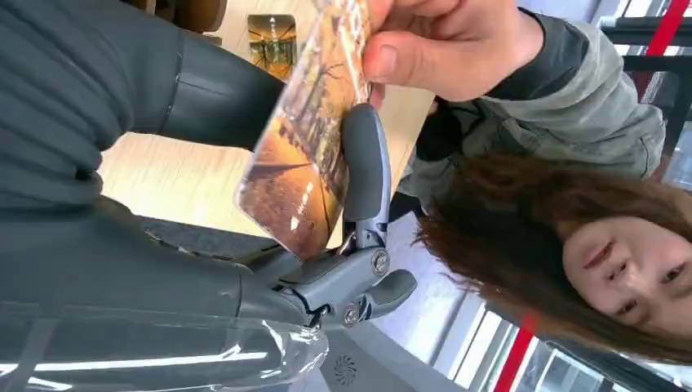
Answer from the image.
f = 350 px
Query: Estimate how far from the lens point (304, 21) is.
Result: 37.1 centimeters
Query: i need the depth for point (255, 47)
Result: 33.8 centimeters
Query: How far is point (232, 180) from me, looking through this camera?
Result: 36.3 centimeters
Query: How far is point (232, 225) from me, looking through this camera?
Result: 38.0 centimeters
